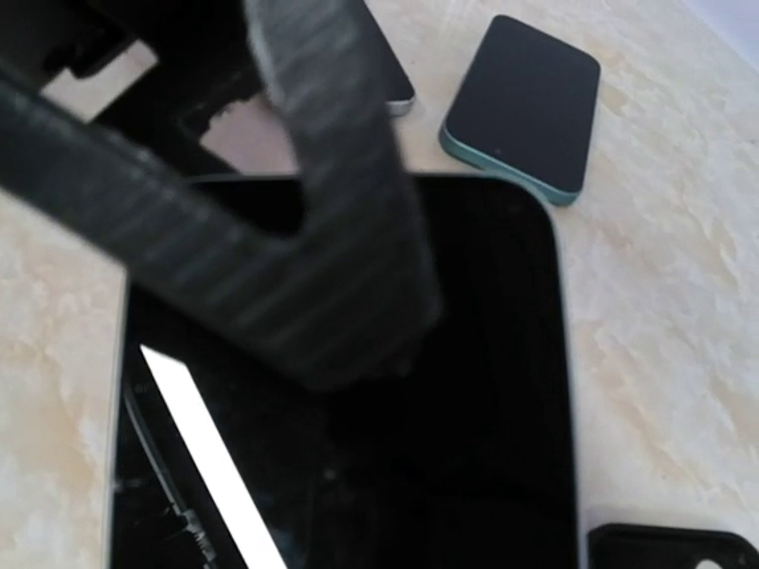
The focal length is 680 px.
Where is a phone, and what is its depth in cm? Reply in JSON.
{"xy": [518, 122], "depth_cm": 31.2}
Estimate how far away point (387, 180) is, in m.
0.061
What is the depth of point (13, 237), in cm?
22.7
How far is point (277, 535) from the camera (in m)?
0.094
